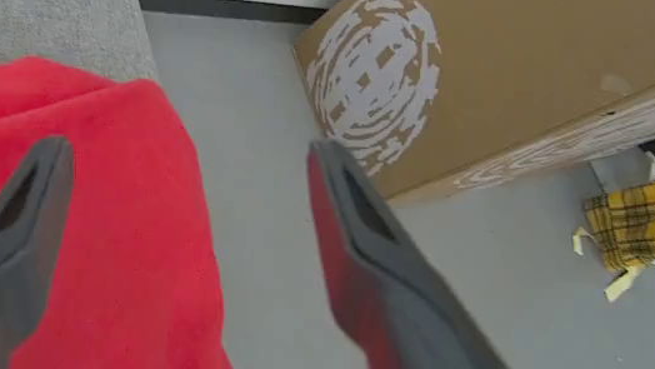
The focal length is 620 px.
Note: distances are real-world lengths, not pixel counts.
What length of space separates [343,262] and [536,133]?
0.540 m

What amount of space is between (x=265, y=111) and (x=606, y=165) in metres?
0.580

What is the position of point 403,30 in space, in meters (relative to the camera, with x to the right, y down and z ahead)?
(0.080, -0.163, 0.673)

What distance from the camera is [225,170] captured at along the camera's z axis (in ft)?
2.228

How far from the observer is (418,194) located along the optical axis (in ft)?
2.437

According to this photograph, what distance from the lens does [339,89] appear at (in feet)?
2.452

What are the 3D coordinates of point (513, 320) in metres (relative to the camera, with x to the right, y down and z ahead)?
(0.219, 0.161, 0.857)

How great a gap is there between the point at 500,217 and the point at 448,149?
0.933ft

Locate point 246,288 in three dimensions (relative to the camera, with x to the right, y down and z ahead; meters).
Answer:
(-0.083, 0.104, 0.649)

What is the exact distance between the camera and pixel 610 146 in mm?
856

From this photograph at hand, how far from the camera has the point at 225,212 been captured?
2.168 feet

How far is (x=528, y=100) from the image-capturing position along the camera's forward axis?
598mm

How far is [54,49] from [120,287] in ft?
0.342

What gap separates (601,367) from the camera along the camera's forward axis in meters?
0.923

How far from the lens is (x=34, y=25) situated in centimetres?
21.6

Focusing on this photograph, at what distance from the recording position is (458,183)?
0.734 metres
